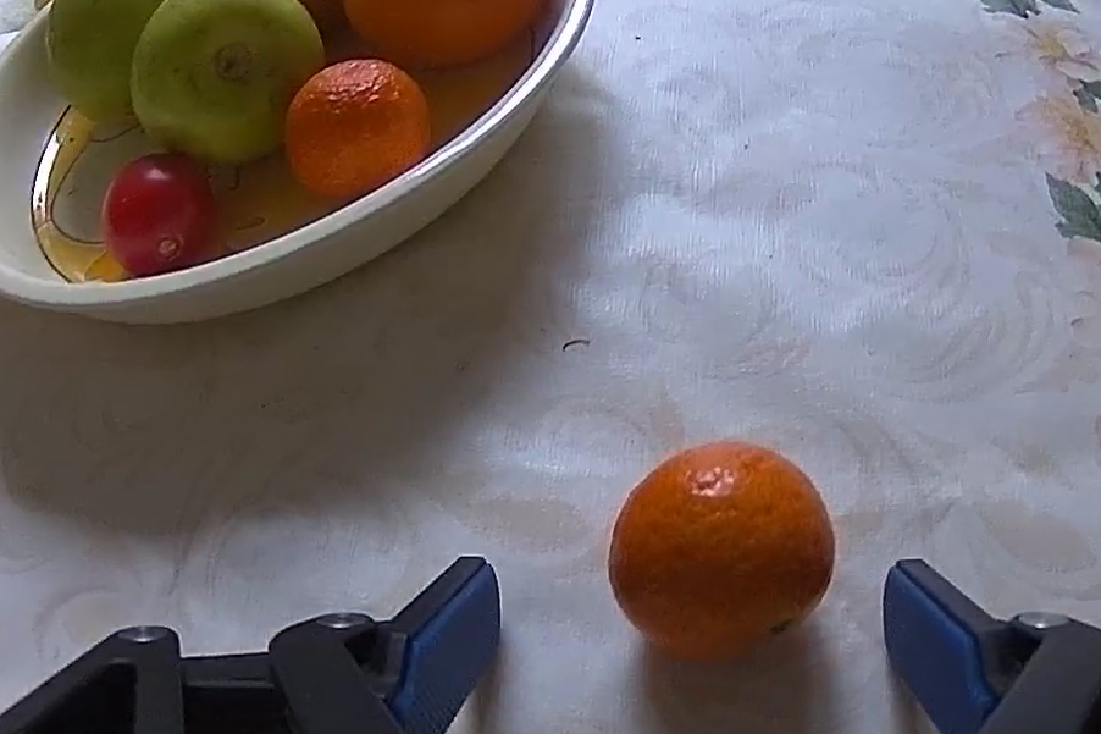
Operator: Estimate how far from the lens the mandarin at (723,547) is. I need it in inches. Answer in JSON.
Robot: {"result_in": 5.4}
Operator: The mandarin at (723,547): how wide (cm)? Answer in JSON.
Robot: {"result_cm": 3.7}
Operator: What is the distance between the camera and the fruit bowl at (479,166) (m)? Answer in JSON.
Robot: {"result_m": 0.197}
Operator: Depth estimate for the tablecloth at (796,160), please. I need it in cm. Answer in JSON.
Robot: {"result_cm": 22.8}
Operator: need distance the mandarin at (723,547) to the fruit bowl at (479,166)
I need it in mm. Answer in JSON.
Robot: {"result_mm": 107}
